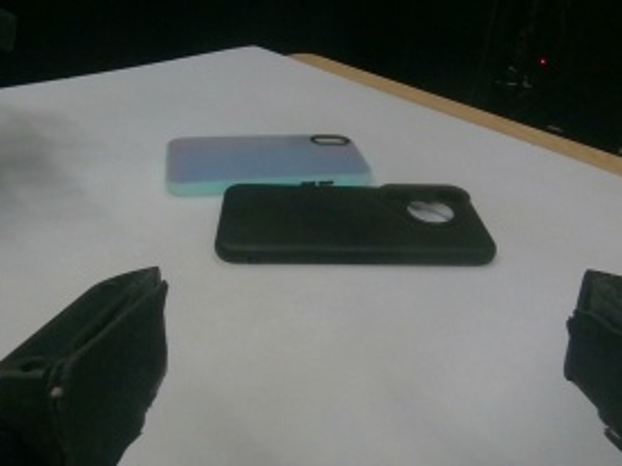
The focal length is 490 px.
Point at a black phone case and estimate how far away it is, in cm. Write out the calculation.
Position in the image: (287, 222)
Endpoints: (220, 222), (482, 225)
Span in pixels = √((482 - 220)² + (225 - 222)²) = 262 px
Actual span ≈ 15.9 cm
Depth = focal length × actual span / span in pixels = 490 × 15.9 / 262 = 29.7 cm
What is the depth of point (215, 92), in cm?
49.5
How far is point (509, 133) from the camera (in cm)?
50.3
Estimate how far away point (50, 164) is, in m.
0.356
